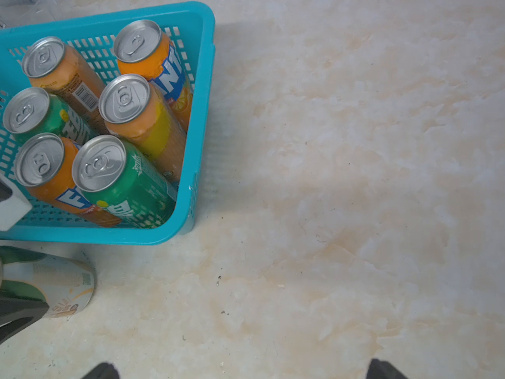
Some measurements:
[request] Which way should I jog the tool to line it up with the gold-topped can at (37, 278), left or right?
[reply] For the gold-topped can at (37, 278), it's left.
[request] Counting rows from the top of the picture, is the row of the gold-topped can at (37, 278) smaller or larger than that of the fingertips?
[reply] The row number is smaller for the gold-topped can at (37, 278).
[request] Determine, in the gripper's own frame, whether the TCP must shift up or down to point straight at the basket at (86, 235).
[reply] For pointing at the basket at (86, 235), the required vertical shift in the tool frame is down.
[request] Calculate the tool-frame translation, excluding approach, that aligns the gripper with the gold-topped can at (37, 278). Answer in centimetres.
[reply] Move the gripper 20.3 centimetres to the left and 7.6 centimetres down.
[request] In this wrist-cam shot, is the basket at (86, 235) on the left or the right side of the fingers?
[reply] I'd say left.
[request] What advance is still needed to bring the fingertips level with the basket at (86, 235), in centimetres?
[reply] Something like 13.7 centimetres.
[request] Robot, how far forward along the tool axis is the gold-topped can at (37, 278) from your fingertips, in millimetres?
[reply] 139 millimetres along the approach axis.
